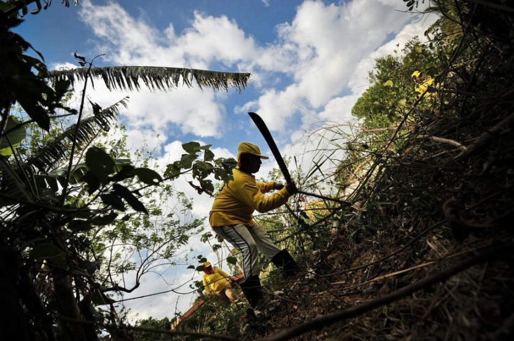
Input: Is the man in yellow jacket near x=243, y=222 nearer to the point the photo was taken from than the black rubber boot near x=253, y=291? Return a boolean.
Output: False
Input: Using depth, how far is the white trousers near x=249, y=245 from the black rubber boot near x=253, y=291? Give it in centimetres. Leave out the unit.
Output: 37
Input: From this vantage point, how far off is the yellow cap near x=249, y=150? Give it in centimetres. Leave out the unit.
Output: 288
